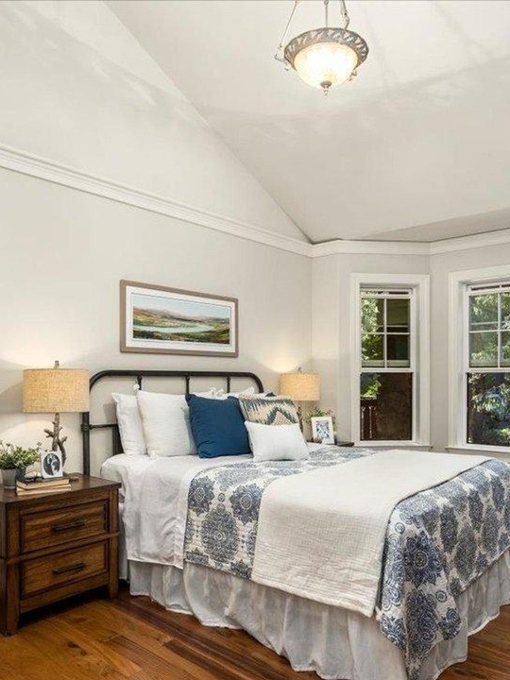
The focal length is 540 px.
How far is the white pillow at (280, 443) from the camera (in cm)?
333.6
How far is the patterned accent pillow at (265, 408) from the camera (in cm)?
363.3
